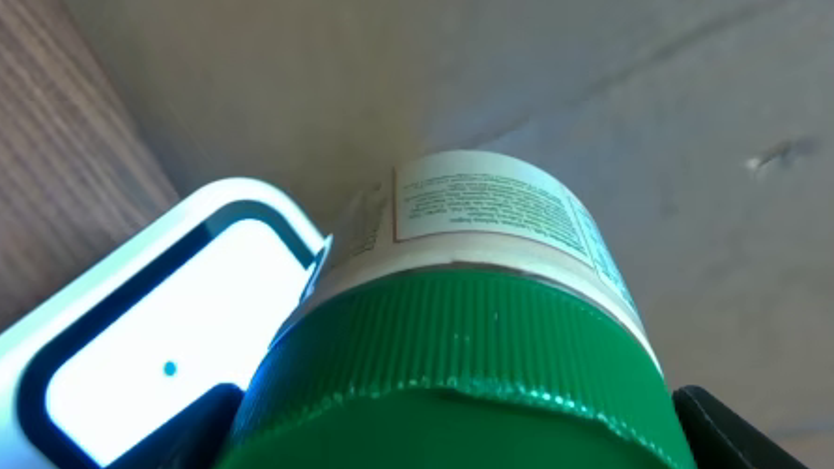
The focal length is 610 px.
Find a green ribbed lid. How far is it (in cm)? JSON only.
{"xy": [459, 404], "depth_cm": 6.4}
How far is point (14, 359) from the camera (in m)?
0.137
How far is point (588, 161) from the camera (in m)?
0.209
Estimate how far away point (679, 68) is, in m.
0.190
